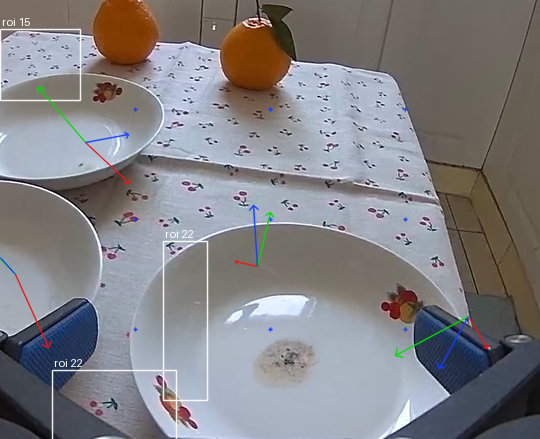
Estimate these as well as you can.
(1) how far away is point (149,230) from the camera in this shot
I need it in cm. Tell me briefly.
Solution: Somewhere near 34.1 cm.
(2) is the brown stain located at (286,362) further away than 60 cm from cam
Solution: no
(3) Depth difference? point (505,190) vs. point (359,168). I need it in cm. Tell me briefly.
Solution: Roughly 75.9 cm.
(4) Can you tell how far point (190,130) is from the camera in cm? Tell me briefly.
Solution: Around 46.1 cm.
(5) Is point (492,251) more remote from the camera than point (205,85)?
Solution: yes
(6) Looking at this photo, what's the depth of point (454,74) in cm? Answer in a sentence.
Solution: I'd estimate 119.3 cm.
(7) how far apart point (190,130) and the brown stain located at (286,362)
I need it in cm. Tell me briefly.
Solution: Best guess: 27.0 cm.
